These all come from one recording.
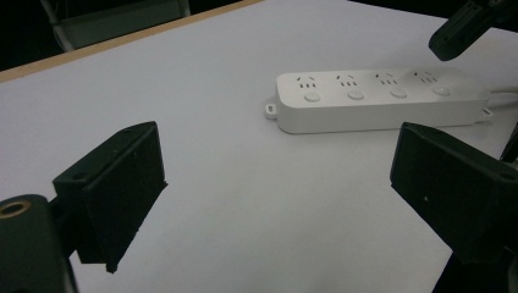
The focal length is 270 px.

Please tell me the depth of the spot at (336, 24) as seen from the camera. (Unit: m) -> 0.511
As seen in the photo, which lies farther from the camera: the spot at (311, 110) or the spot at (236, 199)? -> spot at (311, 110)
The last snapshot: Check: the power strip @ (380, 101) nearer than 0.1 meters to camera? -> No
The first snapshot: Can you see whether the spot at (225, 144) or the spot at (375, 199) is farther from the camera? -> spot at (225, 144)
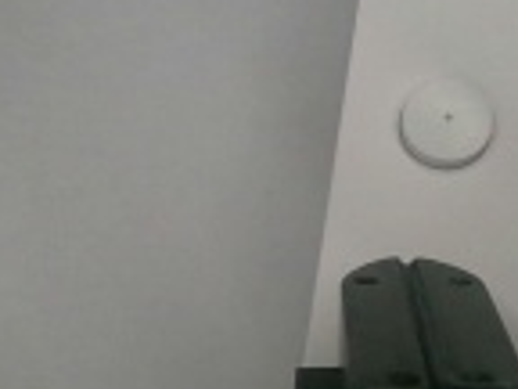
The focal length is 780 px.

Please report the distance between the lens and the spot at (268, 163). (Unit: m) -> 0.159
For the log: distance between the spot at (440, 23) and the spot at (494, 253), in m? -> 0.040
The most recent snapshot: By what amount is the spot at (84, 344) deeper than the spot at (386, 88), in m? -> 0.022
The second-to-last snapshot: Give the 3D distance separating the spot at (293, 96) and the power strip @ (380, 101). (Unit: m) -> 0.082
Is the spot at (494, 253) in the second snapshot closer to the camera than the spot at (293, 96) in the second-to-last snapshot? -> Yes
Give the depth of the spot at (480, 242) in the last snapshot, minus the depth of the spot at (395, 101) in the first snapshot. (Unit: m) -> -0.133
